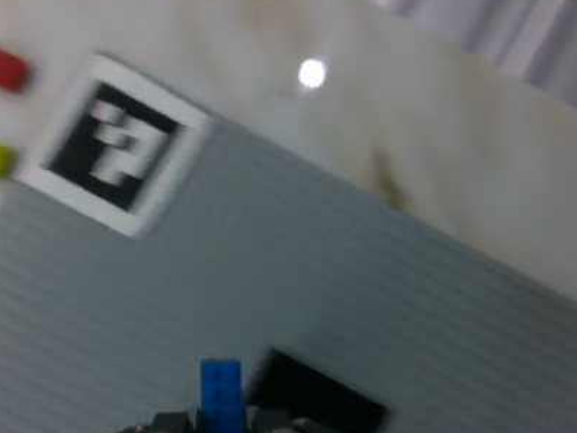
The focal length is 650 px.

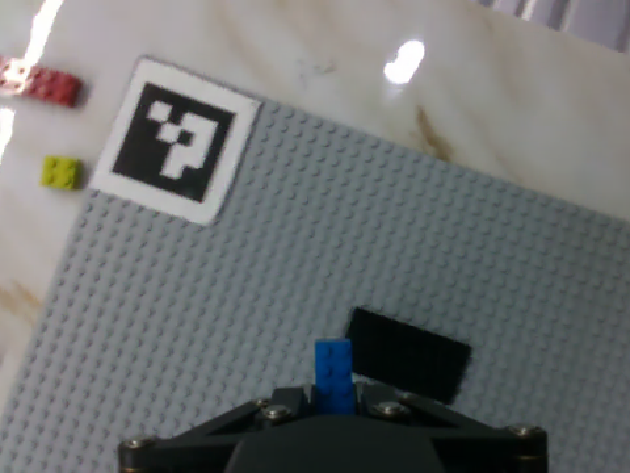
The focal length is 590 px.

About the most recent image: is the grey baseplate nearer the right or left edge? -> left
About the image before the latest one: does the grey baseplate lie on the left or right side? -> left
